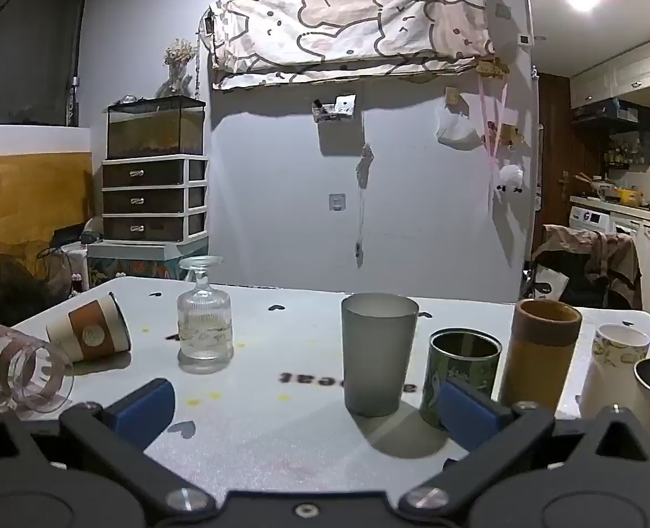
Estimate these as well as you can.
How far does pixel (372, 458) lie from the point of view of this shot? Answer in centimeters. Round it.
33 cm.
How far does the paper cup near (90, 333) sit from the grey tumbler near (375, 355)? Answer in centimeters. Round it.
35 cm.
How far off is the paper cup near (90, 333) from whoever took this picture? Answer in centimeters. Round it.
45 cm.
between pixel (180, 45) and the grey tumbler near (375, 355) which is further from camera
Pixel (180, 45).
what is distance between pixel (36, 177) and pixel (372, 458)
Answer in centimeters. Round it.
143 cm.
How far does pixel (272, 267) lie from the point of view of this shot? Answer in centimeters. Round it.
144 cm.
